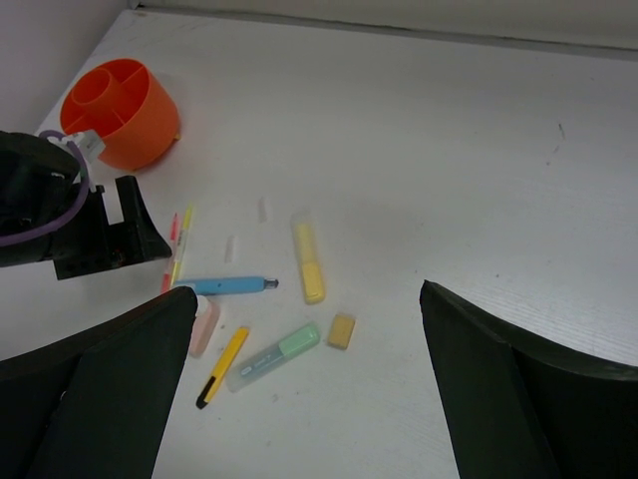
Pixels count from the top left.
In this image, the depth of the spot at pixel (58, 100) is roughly 76.2 centimeters.
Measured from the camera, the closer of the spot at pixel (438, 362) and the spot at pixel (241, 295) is the spot at pixel (438, 362).
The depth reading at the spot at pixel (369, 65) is 58.5 centimeters.
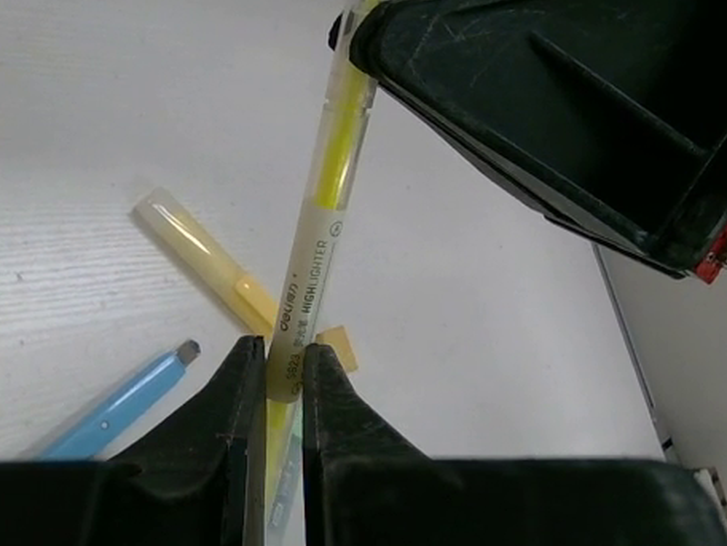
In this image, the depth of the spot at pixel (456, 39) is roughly 12.4 centimeters.
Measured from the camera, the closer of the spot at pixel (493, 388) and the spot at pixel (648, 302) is the spot at pixel (493, 388).
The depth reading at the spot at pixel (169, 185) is 38.3 centimeters.
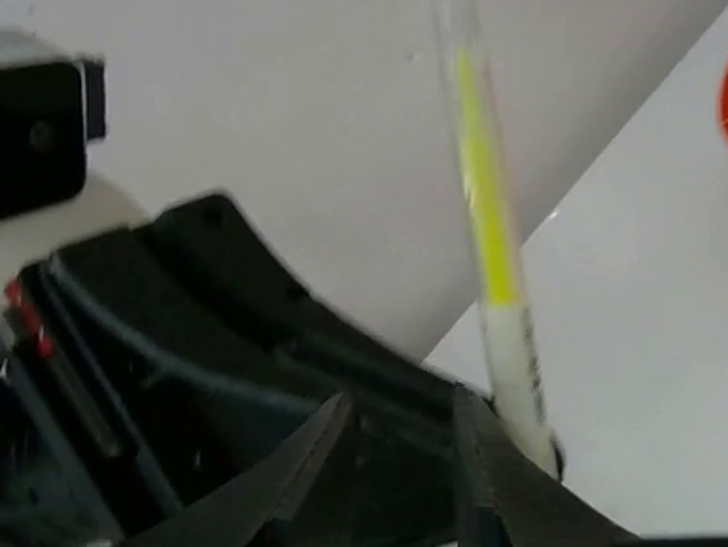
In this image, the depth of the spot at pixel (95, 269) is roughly 18.3 centimeters.
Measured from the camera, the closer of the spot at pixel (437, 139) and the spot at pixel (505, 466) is the spot at pixel (505, 466).
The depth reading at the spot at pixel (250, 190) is 65.4 centimeters.
